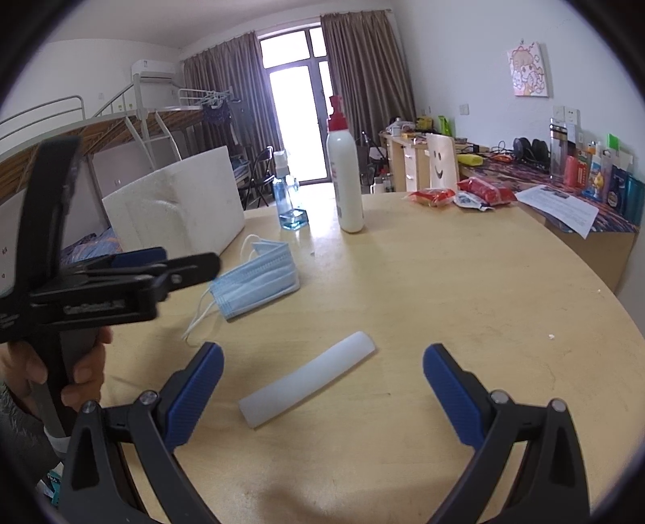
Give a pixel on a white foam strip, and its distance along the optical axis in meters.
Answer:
(306,379), 0.159 meters

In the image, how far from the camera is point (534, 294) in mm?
186

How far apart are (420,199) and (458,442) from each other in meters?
0.40

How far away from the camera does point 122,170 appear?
1951 mm

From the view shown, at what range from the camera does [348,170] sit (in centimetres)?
30.0

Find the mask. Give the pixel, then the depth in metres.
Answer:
(254, 281), 0.241 metres

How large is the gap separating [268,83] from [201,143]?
4.704ft

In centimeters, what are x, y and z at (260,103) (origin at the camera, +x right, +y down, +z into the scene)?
(-90.5, -248.9, 288.1)

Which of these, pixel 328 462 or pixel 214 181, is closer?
pixel 328 462

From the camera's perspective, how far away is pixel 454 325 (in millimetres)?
184

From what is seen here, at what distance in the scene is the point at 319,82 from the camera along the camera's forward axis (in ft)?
9.14

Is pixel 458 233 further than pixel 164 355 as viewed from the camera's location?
Yes

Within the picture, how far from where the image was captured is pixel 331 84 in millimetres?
2670

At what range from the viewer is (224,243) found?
1.231ft

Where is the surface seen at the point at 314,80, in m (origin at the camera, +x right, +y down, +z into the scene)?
(-0.121, -2.820, 2.773)

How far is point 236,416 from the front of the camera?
14.6 centimetres

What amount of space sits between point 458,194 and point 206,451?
0.50m

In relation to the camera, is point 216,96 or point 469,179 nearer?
point 469,179

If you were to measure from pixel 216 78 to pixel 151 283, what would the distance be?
421.0 centimetres
